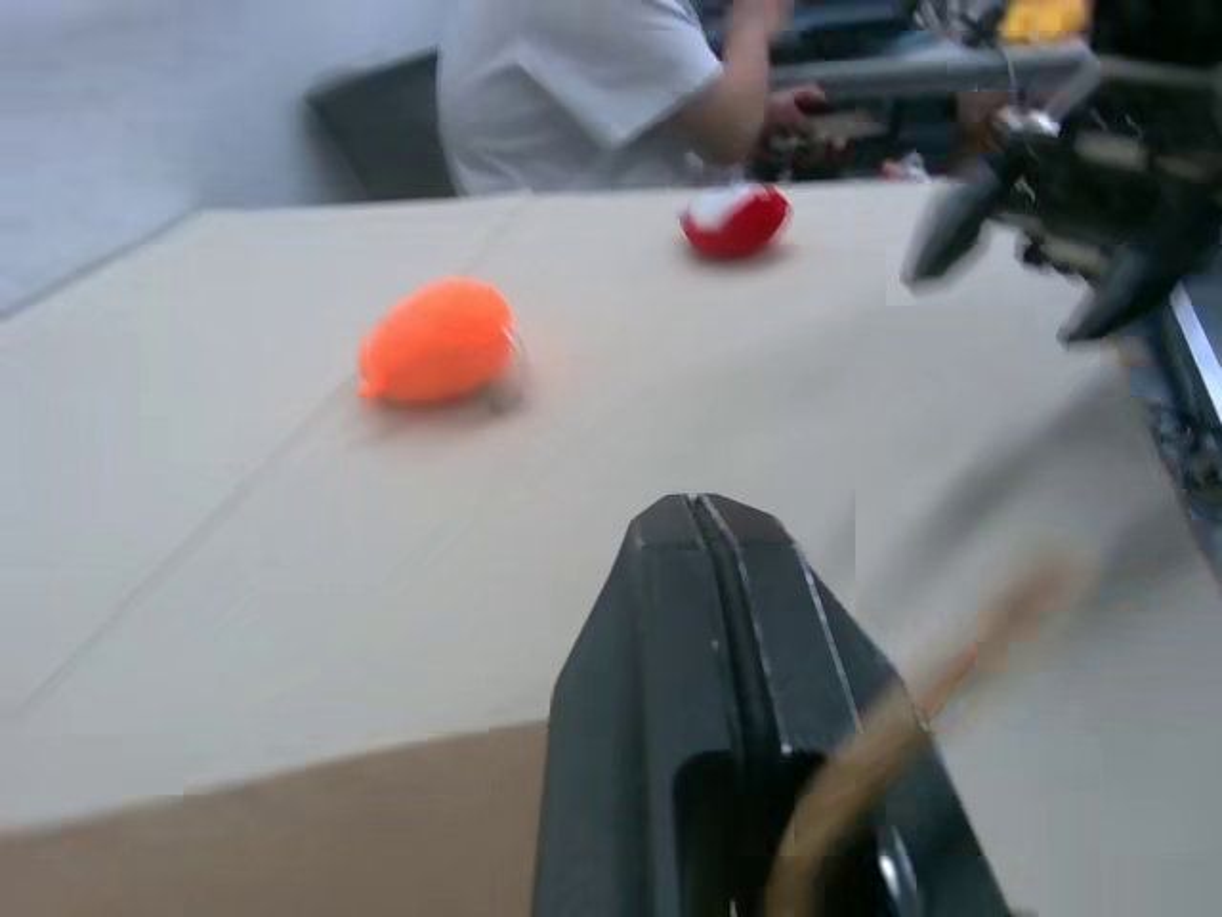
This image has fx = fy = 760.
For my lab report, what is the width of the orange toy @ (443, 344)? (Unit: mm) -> 81 mm
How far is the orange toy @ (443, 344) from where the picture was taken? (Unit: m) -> 0.390 m
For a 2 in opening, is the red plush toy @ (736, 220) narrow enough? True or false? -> false
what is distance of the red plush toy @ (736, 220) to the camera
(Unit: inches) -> 19.9 in
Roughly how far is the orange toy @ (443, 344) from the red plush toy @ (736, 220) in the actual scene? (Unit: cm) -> 23.0 cm
